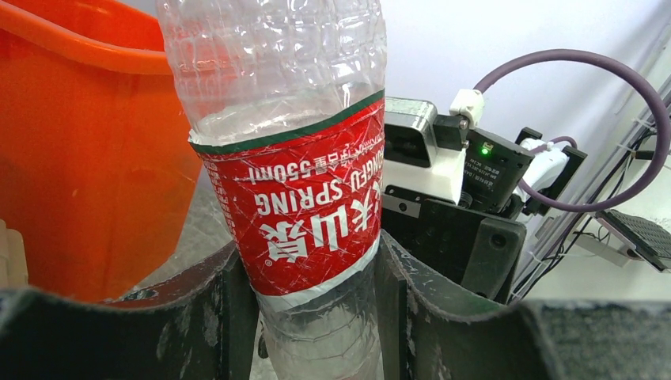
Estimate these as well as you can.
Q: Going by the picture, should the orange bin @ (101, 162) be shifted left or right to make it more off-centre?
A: left
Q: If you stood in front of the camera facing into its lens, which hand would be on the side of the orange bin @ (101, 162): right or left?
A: right
